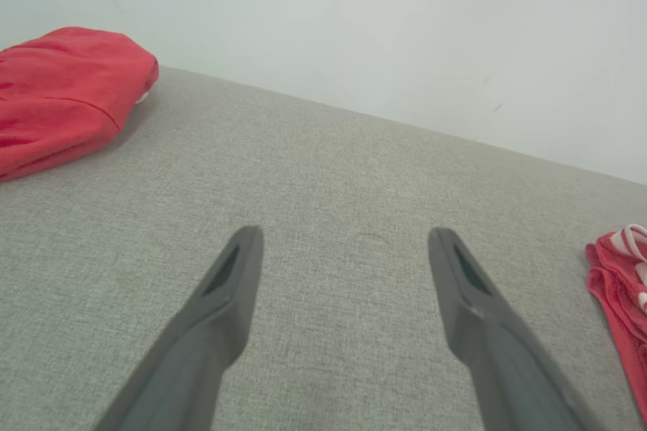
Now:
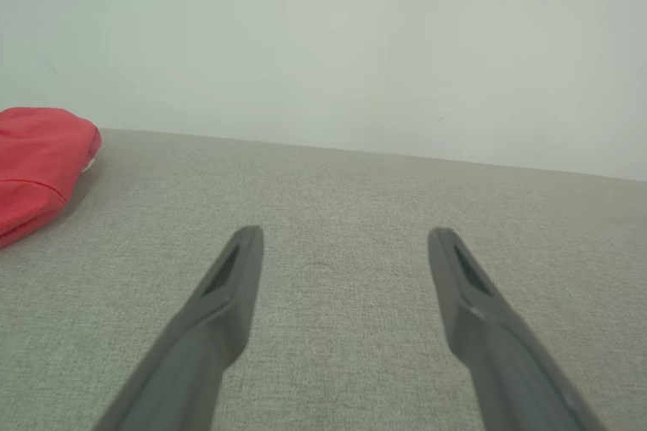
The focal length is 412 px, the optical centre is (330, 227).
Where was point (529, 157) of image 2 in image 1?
[587, 161]
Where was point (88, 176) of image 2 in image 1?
[141, 109]
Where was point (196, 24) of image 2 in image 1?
out of view
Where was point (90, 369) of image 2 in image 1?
[130, 308]
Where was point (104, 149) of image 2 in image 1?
[159, 83]
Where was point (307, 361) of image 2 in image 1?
[356, 336]
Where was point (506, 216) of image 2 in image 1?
[571, 217]
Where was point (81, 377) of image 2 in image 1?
[120, 315]
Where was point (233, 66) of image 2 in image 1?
[295, 19]
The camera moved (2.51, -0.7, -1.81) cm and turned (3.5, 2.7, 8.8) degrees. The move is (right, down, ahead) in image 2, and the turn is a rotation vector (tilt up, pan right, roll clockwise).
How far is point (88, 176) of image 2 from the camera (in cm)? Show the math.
In image 1: (141, 109)
Lens distortion: small
With the camera's turn undone = (141, 109) rotated by (-3.5, -2.7, -8.8) degrees = (106, 165)
Disparity in x = 106 - 88 = 18 px
Pixels from centre = 106 - 330 = -224 px
Depth = (focal length × move right - pixels from centre × move ahead) / disparity = (412 × 2.51 - (-224) × (-1.81)) / 18 = (1034.12 - 405.44) / 18 = 628.68 / 18 = 34.9 cm
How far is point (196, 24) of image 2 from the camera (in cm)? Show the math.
In image 1: out of view, so can't triangulate
Estimated depth ≈ 57.0 cm
